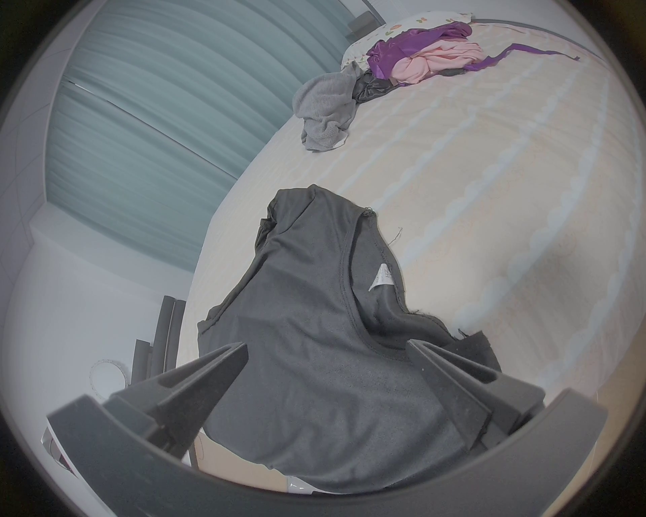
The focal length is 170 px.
**Out of the surface at <280, 233> and the surface at <387, 167>, which is closer in?**
the surface at <387, 167>

**Work out how far the surface at <456, 156> is from the camera's viewpoint. Use mm.**
148 millimetres

**Estimate the depth separation of the surface at <231, 217> relative to the surface at <295, 161>. Use mm.**
278 millimetres

**What's the length of the vector from the surface at <231, 217> to the surface at <456, 156>? Use mm.**
812 millimetres

**camera to the surface at <274, 388> distance pls
Use mm.**
191 millimetres

**What distance is the surface at <282, 238> from the camera at? Use mm.**
298 millimetres

**how far away is the surface at <282, 238> from the surface at <387, 167>
Use mm.**
201 millimetres

